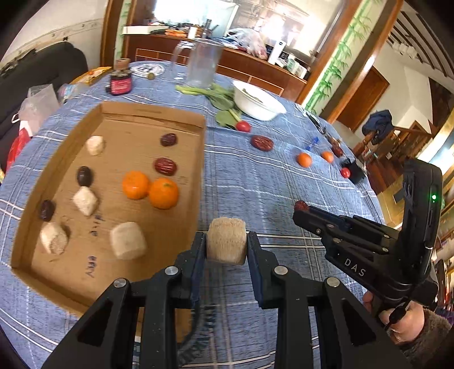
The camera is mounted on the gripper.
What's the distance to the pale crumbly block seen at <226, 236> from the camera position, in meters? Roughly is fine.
About 0.11 m

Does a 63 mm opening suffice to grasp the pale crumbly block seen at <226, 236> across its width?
Yes

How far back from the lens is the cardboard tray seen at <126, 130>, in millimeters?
About 250 mm

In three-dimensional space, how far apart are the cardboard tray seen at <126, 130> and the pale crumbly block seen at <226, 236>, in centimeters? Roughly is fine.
About 26 cm

